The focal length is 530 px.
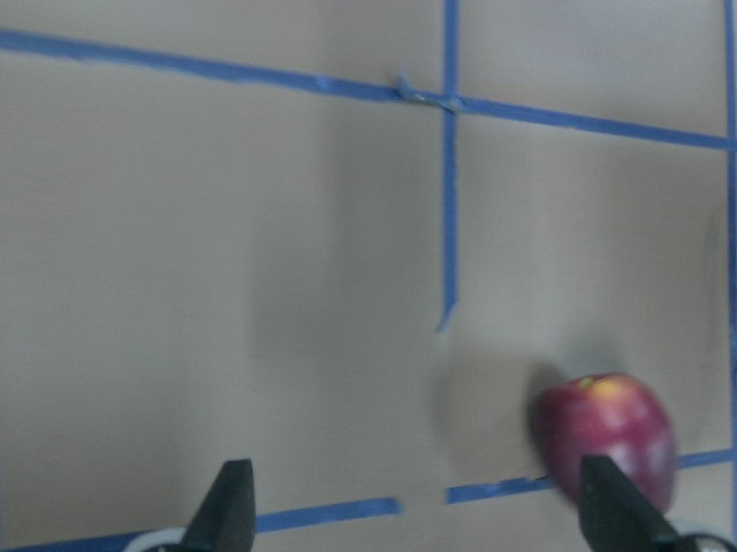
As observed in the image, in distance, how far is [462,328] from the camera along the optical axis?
12.85 inches

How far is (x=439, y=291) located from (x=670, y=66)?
0.815ft

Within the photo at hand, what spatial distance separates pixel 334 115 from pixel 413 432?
0.621 feet

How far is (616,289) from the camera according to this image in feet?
1.205

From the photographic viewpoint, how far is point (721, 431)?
400mm

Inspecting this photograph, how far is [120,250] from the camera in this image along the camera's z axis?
0.866 feet

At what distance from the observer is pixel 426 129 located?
32.0cm

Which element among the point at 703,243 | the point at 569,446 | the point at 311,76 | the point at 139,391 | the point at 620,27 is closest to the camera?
the point at 139,391

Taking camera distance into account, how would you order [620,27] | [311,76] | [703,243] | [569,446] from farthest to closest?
[703,243], [620,27], [569,446], [311,76]

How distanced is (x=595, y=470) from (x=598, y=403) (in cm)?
20.0

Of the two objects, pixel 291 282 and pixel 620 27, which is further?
pixel 620 27

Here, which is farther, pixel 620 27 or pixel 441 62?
pixel 620 27

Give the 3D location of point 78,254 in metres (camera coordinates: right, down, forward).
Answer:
(-0.141, -0.011, 0.258)

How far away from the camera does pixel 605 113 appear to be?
366 millimetres

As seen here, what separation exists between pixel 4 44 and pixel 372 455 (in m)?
0.279

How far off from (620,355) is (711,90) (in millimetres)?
215

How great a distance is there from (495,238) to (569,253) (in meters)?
0.057

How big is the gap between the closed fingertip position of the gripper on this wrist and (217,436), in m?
0.152

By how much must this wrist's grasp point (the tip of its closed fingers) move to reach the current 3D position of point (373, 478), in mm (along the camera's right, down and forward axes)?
(-11, 58, 146)

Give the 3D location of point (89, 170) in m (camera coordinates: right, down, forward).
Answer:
(-0.137, -0.052, 0.259)

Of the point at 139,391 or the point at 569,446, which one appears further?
the point at 569,446

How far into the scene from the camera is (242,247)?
0.929ft

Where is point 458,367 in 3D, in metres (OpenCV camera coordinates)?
(0.053, 0.054, 0.325)

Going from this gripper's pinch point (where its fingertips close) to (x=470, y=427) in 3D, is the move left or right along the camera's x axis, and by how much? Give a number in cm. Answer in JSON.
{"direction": "right", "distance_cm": 4.8}

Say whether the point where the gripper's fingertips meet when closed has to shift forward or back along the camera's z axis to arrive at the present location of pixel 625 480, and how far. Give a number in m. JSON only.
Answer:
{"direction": "back", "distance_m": 0.032}

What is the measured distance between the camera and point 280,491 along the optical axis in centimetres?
28.9

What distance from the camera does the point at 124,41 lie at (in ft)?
0.872
